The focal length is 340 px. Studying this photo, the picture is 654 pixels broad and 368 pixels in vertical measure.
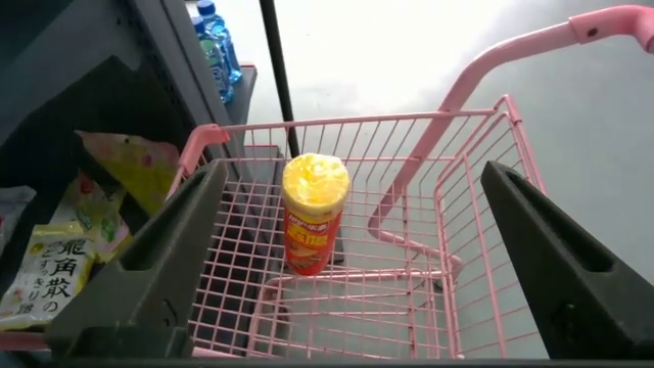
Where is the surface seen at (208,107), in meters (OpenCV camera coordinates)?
(-0.180, -0.115, 0.513)

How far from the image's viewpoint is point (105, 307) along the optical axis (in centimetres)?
6.5

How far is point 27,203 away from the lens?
0.571 m

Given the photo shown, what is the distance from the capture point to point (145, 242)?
0.084m

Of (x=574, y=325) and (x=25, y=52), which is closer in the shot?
(x=574, y=325)

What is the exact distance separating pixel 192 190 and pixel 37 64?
0.243m

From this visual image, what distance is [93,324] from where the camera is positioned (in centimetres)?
6.2

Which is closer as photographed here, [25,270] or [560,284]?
[560,284]

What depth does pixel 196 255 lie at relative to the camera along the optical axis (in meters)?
0.097

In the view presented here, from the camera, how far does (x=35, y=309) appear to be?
45.4cm

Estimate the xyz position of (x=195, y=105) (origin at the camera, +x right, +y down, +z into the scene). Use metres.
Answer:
(-0.184, -0.109, 0.470)

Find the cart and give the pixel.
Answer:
(470,194)

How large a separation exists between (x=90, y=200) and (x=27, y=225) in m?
0.247

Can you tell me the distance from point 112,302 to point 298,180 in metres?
0.232

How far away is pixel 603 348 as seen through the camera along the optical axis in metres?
0.067

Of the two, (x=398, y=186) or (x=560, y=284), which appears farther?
(x=398, y=186)

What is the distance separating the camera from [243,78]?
77.2 centimetres

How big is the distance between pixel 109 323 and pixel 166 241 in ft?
0.087
